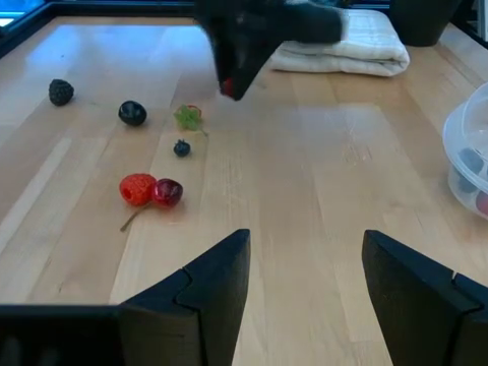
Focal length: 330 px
Operator: Which direction word would guide someone correctly about where the dark berry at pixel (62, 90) is relative to the red cherry at pixel (168, 188), right or left?
Robot: left
Operator: Scanning this image left to right, as in English, would you reach the dark berry before or after the centre?
Robot: before
Operator: The red cherry at pixel (168, 188) never gets reached by a sideways scan starting at the image centre if the scan goes which way, left or right?
Robot: right
Operator: If a banner gradually covered the image from the top down, which of the red cherry at pixel (168, 188) or the dark berry would be hidden first?
Robot: the dark berry
